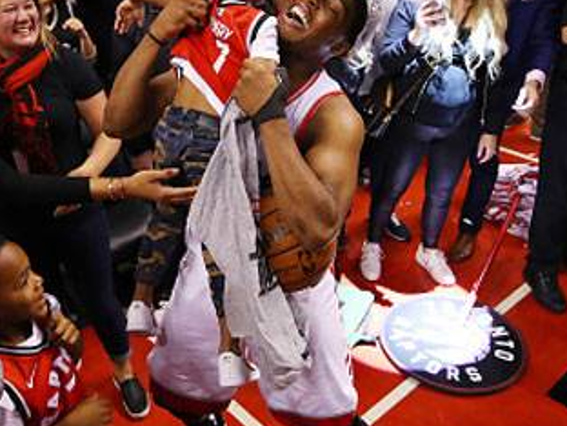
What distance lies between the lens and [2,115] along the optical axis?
8.34ft

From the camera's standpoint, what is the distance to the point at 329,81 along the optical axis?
6.63 feet

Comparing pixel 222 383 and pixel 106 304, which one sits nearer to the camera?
pixel 222 383

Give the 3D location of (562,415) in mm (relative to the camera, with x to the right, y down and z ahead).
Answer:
(1314, 963, 3307)

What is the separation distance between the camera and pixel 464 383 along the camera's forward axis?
3.40 m

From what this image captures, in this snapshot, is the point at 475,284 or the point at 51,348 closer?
the point at 51,348

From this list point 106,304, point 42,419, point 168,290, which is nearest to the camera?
point 42,419

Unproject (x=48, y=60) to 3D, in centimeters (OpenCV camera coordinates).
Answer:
(-93, -60, 258)

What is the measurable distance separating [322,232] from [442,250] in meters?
2.92

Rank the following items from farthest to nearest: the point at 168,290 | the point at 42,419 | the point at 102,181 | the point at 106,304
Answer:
1. the point at 168,290
2. the point at 106,304
3. the point at 102,181
4. the point at 42,419

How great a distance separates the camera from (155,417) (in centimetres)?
314

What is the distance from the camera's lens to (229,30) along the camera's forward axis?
1.92 m

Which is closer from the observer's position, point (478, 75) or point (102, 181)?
point (102, 181)

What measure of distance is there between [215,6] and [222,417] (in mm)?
1881

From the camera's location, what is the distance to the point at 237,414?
3.18m

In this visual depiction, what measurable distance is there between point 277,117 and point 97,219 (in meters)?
1.43

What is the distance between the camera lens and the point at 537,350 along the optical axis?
12.2 feet

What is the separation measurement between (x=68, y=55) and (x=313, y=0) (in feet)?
4.07

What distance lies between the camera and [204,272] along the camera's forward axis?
2164mm

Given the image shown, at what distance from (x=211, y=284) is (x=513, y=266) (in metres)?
2.84

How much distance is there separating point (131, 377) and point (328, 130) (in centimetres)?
184

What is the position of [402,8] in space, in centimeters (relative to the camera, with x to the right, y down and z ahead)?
(61, -107, 357)

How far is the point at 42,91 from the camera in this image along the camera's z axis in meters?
2.57
